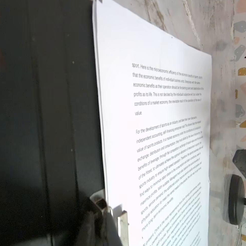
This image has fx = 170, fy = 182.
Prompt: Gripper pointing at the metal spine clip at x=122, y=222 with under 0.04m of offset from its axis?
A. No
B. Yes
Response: B. Yes

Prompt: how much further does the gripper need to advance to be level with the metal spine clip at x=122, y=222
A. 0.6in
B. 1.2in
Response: A. 0.6in

